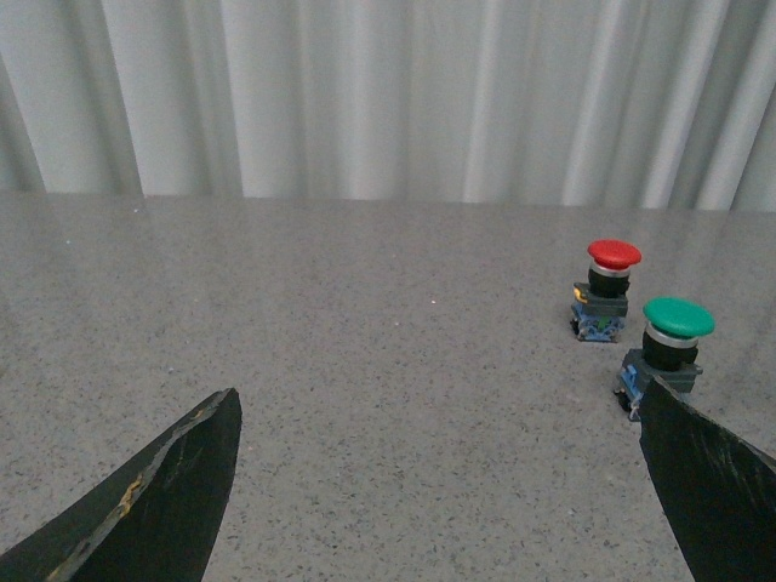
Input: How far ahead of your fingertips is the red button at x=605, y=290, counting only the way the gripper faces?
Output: 24.1 cm along the approach axis.
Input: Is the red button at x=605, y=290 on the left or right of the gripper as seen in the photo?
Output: Confirmed: right.
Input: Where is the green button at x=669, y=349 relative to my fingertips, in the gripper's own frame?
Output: You'd move 15.5 cm right, 9.6 cm down and 14.9 cm forward.
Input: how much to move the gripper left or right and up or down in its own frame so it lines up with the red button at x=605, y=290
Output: Aligning the claw with the red button at x=605, y=290 in the end effector's frame takes 15.6 cm right and 10.8 cm down.
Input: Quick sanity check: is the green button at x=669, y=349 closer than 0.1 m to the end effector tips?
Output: No.
